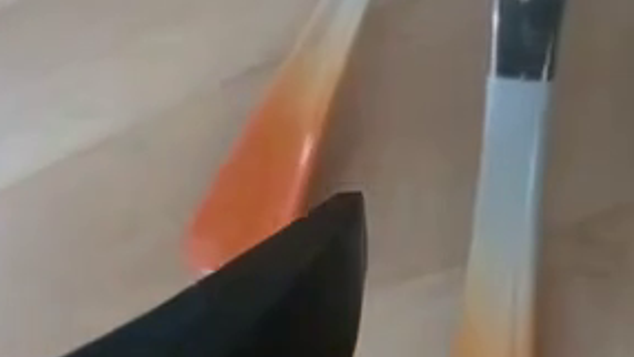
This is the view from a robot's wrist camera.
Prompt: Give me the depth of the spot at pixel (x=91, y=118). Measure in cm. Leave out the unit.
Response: 16

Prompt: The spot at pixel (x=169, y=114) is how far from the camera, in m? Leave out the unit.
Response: 0.15

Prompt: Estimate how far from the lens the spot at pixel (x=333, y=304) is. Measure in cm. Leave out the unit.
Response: 9

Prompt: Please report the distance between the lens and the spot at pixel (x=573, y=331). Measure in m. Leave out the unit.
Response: 0.12

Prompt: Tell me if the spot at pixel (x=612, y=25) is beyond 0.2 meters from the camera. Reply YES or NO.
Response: NO

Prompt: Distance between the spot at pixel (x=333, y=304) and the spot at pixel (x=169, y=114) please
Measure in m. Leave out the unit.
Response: 0.07

